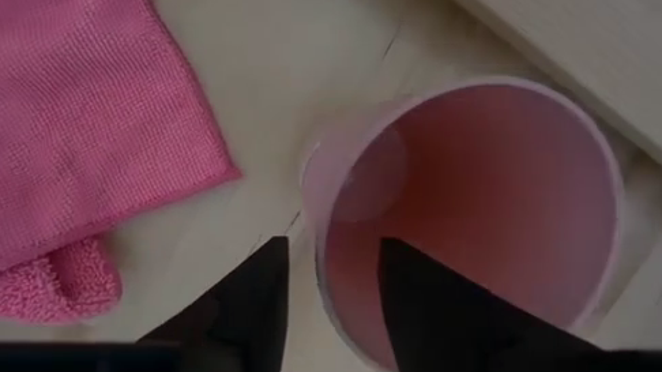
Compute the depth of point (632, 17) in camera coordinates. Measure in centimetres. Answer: Approx. 19 centimetres.
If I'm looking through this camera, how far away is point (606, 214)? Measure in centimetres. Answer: Approx. 12 centimetres.
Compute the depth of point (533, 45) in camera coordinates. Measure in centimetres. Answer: Approx. 18 centimetres.
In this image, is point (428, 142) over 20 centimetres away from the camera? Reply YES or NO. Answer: NO.
